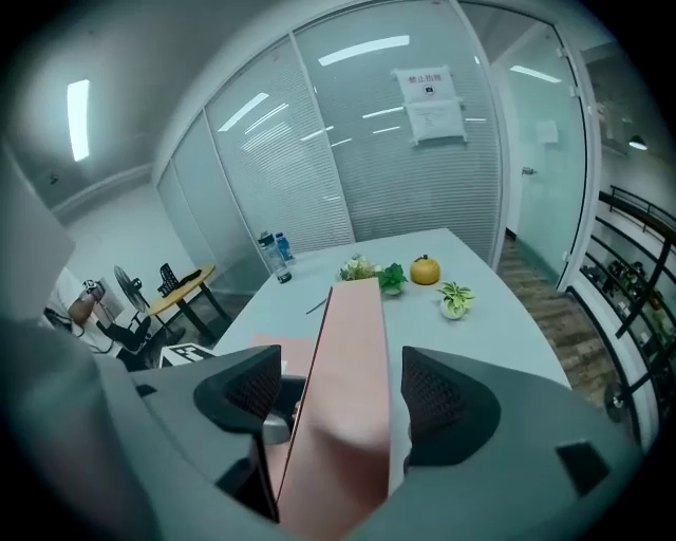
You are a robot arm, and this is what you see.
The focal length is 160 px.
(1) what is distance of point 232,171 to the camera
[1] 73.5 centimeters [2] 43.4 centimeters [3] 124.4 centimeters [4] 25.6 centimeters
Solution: 3
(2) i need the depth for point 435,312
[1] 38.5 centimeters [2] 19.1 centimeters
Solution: 1
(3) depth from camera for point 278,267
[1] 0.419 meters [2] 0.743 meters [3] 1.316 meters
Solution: 2
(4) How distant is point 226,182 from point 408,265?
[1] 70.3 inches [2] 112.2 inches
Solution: 1
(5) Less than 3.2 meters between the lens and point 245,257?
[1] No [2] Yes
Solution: 2
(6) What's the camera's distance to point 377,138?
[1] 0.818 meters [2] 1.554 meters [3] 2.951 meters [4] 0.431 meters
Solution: 1
